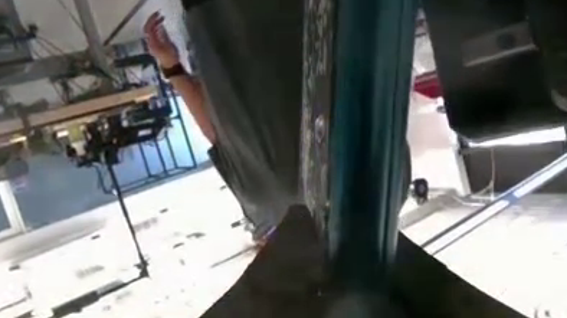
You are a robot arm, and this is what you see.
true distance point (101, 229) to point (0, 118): 2.1 m.
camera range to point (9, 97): 2.3 m.
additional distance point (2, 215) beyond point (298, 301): 3.6 m.
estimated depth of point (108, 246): 4.3 m.
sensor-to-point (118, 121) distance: 2.8 m.
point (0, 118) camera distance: 2.3 m.
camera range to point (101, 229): 4.2 m.
